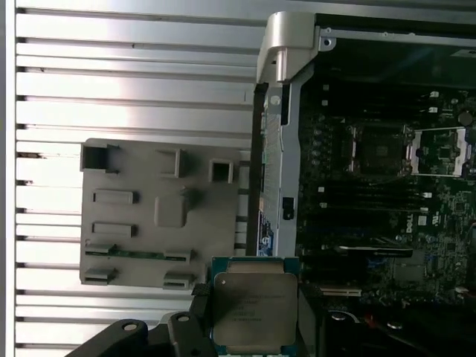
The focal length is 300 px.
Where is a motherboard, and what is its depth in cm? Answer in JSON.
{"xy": [387, 206], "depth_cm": 41.2}
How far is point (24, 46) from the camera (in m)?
0.40
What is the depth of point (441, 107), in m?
0.41
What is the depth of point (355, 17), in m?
0.25
